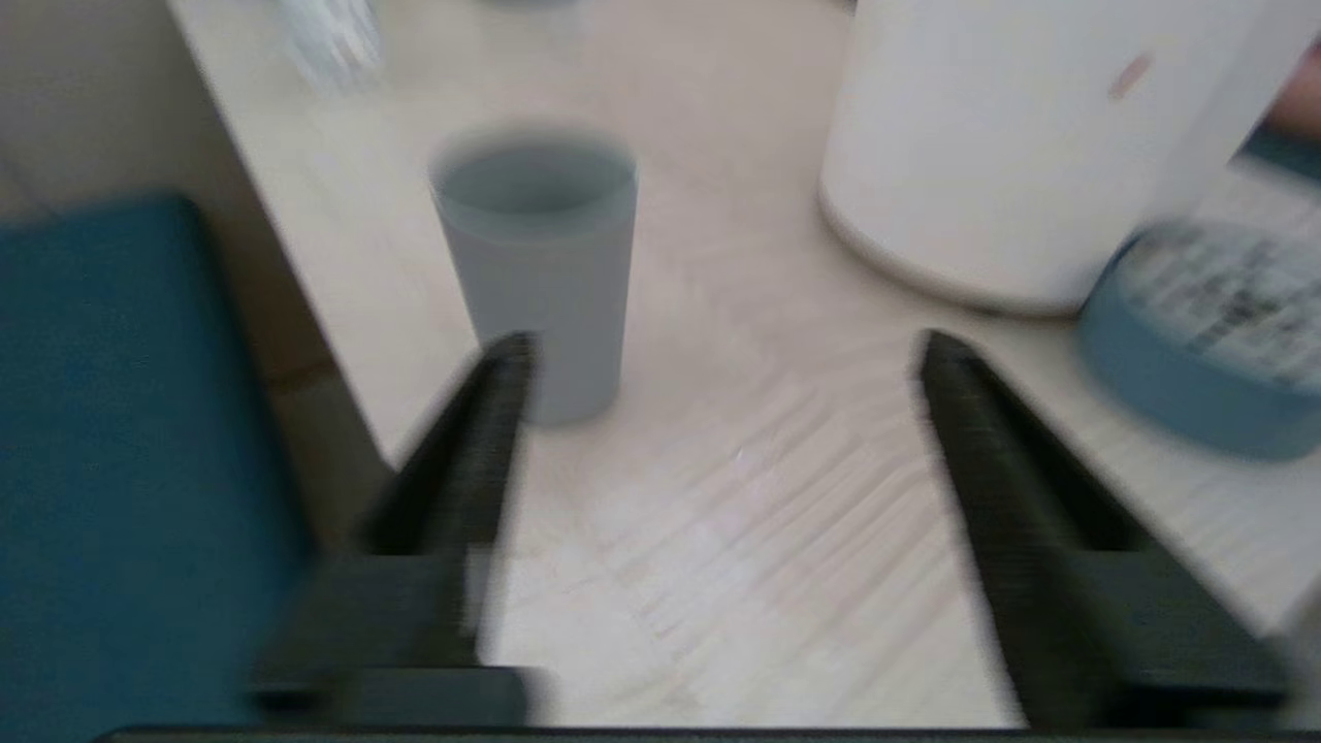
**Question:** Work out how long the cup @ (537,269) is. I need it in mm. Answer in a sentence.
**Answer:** I'd guess 128 mm.

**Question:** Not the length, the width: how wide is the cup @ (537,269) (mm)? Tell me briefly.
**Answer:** Approximately 69 mm.

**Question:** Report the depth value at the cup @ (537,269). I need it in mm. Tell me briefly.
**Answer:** Close to 249 mm.

